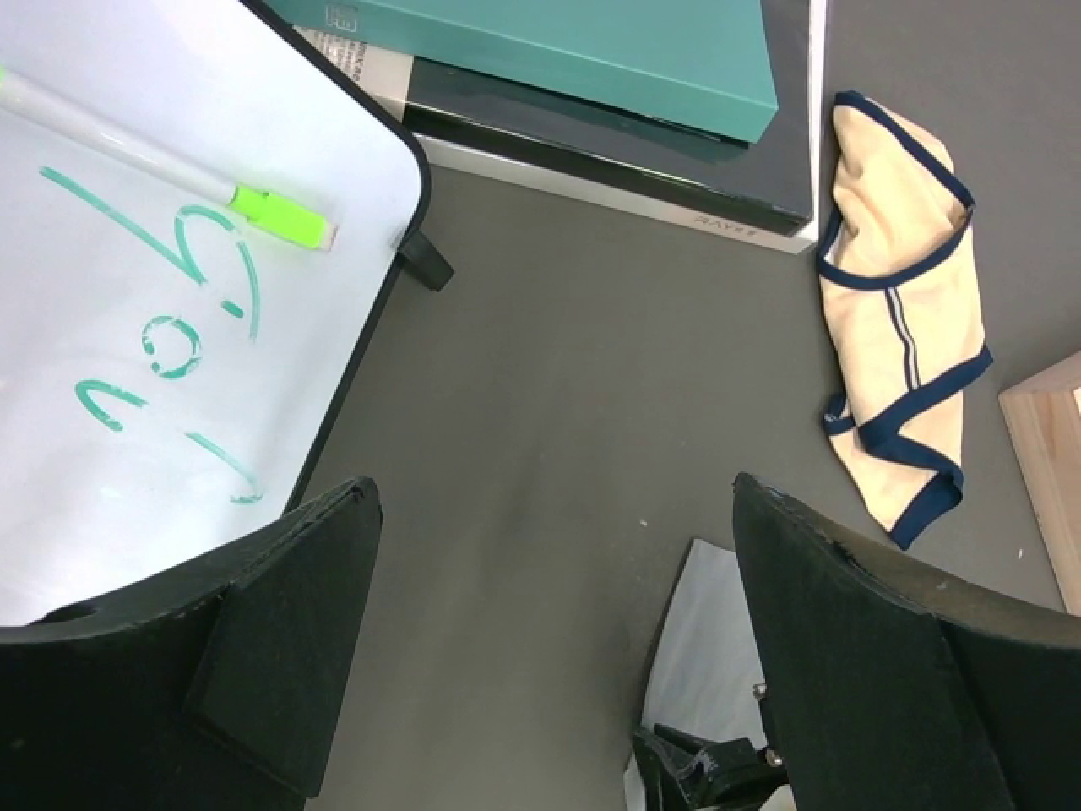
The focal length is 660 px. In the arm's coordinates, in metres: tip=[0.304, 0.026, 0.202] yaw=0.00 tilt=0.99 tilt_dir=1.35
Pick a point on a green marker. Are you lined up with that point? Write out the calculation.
Green marker: at (272, 212)
Where the gripper would land if lowered vertically: (438, 474)
Offset right in the picture ≈ -0.072 m
Offset up in the picture ≈ 0.098 m
Picture right, in the arm's axes = (cos(yaw), sin(yaw)) = (cos(0.00), sin(0.00)) = (1.000, 0.000)
Picture up, in the arm's axes = (-sin(yaw), cos(yaw)) = (0.000, 1.000)
Move = offset right · picture right + offset up · picture up = -0.072 · (1.000, 0.000) + 0.098 · (0.000, 1.000) = (-0.072, 0.098) m
New position = tip + move = (0.304, 0.026) + (-0.072, 0.098) = (0.232, 0.124) m
Length of the move = √((-0.072)² + 0.098²) = 0.122 m
Lined up (within 0.02 m)? 0.122 ≥ 0.02, so no
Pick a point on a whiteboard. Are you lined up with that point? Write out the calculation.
Whiteboard: at (166, 389)
Where the gripper would land if lowered vertically: (438, 474)
Offset right in the picture ≈ -0.107 m
Offset up in the picture ≈ 0.033 m
Picture right, in the arm's axes = (cos(yaw), sin(yaw)) = (cos(0.00), sin(0.00)) = (1.000, 0.000)
Picture up, in the arm's axes = (-sin(yaw), cos(yaw)) = (0.000, 1.000)
Move = offset right · picture right + offset up · picture up = -0.107 · (1.000, 0.000) + 0.033 · (0.000, 1.000) = (-0.107, 0.033) m
New position = tip + move = (0.304, 0.026) + (-0.107, 0.033) = (0.197, 0.059) m
Length of the move = √((-0.107)² + 0.033²) = 0.112 m
Lined up (within 0.02 m)? 0.112 ≥ 0.02, so no
